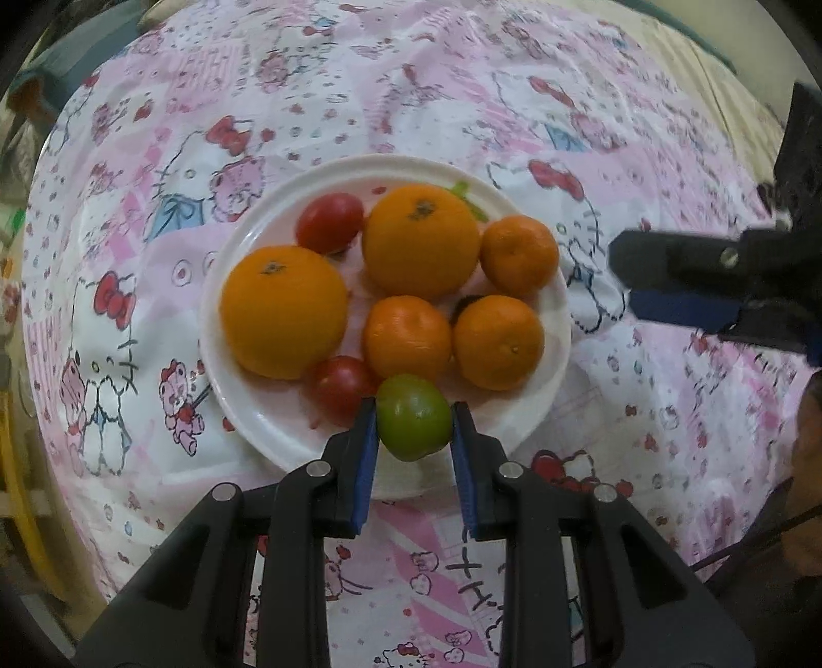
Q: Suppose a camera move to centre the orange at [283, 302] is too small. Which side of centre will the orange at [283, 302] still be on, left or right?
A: Left
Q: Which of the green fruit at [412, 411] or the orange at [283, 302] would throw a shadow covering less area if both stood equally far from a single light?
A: The green fruit
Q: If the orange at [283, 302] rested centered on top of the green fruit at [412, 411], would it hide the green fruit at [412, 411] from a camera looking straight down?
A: Yes
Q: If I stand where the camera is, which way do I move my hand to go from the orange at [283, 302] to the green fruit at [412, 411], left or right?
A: Right
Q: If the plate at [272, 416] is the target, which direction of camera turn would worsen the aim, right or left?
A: Right
